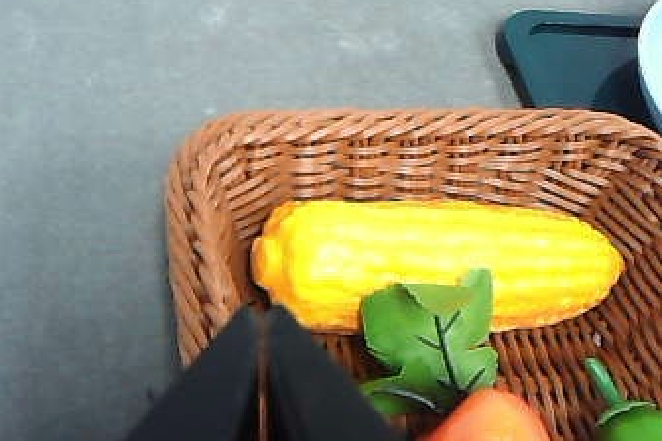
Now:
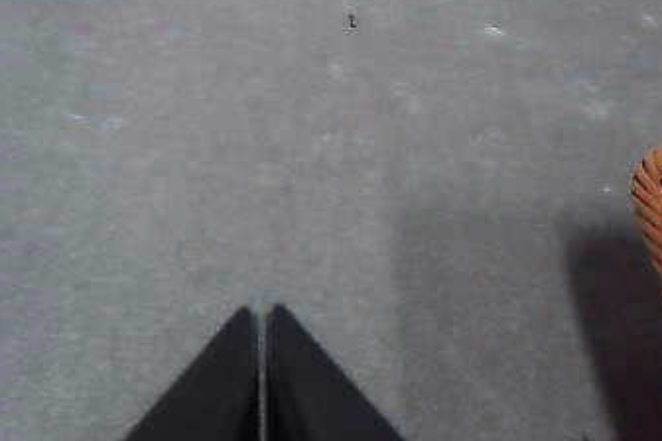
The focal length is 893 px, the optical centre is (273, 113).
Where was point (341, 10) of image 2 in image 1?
out of view
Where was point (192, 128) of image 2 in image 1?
out of view
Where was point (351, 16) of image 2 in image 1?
out of view
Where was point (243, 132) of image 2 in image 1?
out of view
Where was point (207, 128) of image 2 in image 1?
out of view
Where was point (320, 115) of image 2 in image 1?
out of view
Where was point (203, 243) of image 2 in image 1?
out of view
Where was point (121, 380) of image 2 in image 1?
out of view
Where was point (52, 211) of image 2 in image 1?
out of view
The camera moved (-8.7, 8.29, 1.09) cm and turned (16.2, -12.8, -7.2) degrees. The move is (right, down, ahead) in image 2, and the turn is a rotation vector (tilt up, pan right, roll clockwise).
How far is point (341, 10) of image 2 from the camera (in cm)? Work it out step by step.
In image 1: out of view, so can't triangulate
Estimated depth ≈ 49.5 cm
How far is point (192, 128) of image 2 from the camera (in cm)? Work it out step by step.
In image 1: out of view, so can't triangulate
Estimated depth ≈ 38.3 cm
